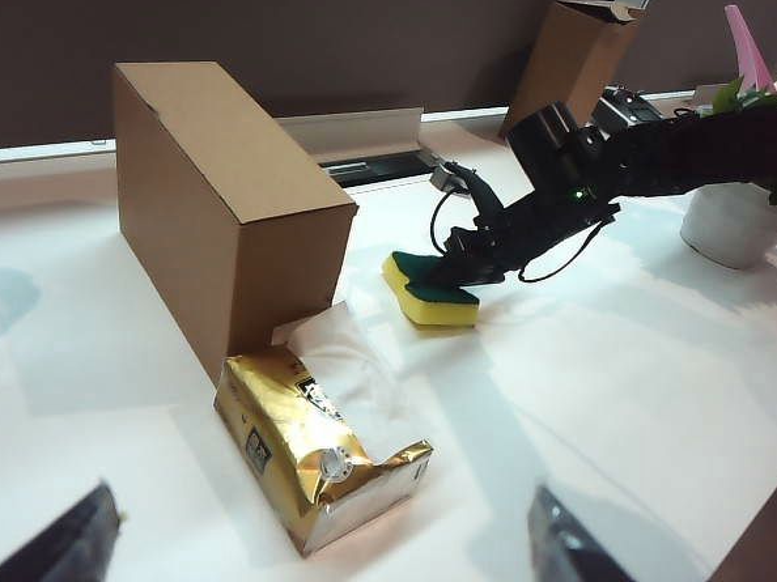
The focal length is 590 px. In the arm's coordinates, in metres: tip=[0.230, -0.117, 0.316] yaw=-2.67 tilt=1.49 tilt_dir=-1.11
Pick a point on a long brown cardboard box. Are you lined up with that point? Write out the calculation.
Long brown cardboard box: at (216, 211)
Where the gripper would land if lowered vertically: below the image
Error right in the image ≈ -0.081 m
Error up in the image ≈ 0.290 m
Image right, in the arm's axes = (cos(yaw), sin(yaw)) = (cos(-2.67), sin(-2.67)) = (-0.891, -0.454)
Image up, in the arm's axes = (-sin(yaw), cos(yaw)) = (0.454, -0.891)
Move = error right × image right + error up × image up = -0.081 × (-0.891, -0.454) + 0.290 × (0.454, -0.891) = (0.204, -0.222) m
New position = tip + move = (0.230, -0.117) + (0.204, -0.222) = (0.434, -0.339) m
Length of the move = √(0.204² + (-0.222)²) = 0.301 m
Lined up (within 0.02 m)? 0.301 ≥ 0.02, so no
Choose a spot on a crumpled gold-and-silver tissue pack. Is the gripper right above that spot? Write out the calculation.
Crumpled gold-and-silver tissue pack: at (314, 457)
Where the gripper would land if lowered vertically: below the image
Error right in the image ≈ 0.009 m
Error up in the image ≈ 0.193 m
Image right, in the arm's axes = (cos(yaw), sin(yaw)) = (cos(-2.67), sin(-2.67)) = (-0.891, -0.454)
Image up, in the arm's axes = (-sin(yaw), cos(yaw)) = (0.454, -0.891)
Move = error right × image right + error up × image up = 0.009 × (-0.891, -0.454) + 0.193 × (0.454, -0.891) = (0.080, -0.176) m
New position = tip + move = (0.230, -0.117) + (0.080, -0.176) = (0.310, -0.293) m
Length of the move = √(0.080² + (-0.176)²) = 0.193 m
Lined up (within 0.02 m)? 0.193 ≥ 0.02, so no
